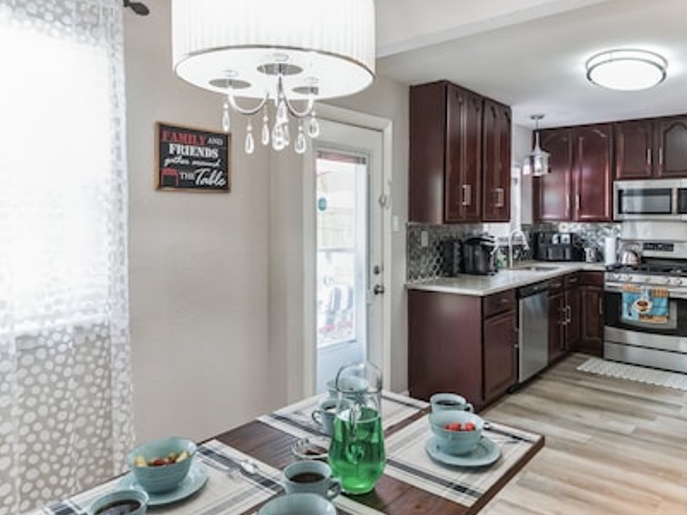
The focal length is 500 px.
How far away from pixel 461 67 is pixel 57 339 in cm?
272

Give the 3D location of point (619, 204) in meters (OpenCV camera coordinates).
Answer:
(2.79, -0.54, 4.89)

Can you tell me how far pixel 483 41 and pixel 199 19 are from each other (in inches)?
82.2

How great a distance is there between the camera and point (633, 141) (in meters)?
4.76

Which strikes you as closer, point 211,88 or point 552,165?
point 211,88

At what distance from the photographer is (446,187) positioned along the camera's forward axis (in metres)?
3.56

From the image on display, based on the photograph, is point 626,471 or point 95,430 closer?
point 95,430

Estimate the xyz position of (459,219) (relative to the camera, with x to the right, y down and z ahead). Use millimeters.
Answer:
(889, -294, 3731)

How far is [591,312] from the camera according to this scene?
4940mm

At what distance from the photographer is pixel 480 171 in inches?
156

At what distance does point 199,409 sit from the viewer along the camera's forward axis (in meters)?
2.51

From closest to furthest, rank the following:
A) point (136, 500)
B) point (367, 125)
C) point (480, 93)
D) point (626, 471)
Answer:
point (136, 500)
point (626, 471)
point (367, 125)
point (480, 93)

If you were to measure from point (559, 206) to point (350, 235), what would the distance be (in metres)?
3.08

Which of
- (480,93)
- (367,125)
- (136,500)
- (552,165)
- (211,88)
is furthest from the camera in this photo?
(552,165)

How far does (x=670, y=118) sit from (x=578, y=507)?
382cm

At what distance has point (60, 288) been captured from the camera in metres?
1.94

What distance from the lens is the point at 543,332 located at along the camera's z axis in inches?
169

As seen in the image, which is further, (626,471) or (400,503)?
(626,471)

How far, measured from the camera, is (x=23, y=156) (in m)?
1.81

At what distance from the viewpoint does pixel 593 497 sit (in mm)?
2532

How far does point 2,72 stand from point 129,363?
1186mm

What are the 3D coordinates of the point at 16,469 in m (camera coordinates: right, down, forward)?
(-1.15, 0.74, 1.87)

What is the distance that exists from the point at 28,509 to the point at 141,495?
1.12 meters
